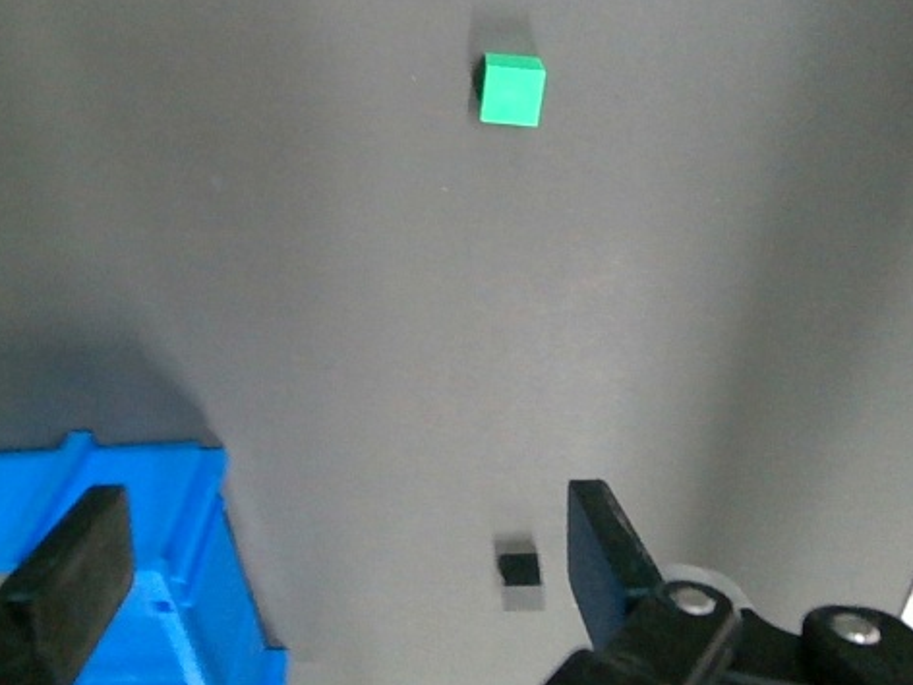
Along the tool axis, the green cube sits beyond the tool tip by 11.8 inches.
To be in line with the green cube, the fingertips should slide 3.2 inches right.
